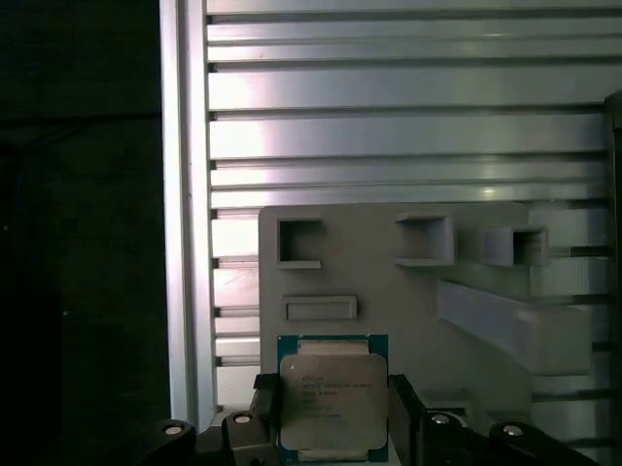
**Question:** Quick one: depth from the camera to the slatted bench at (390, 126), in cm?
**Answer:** Estimated at 31.5 centimeters.

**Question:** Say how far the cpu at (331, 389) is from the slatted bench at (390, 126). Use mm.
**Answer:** They're about 230 millimeters apart.

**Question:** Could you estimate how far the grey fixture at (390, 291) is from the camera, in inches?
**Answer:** The grey fixture at (390, 291) sits about 12.1 inches away.

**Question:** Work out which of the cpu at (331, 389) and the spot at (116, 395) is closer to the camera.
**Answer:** The cpu at (331, 389), it seems.

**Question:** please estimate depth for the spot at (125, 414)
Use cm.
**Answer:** The spot at (125, 414) sits about 113.3 centimeters away.

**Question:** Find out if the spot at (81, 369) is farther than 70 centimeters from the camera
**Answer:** Yes.

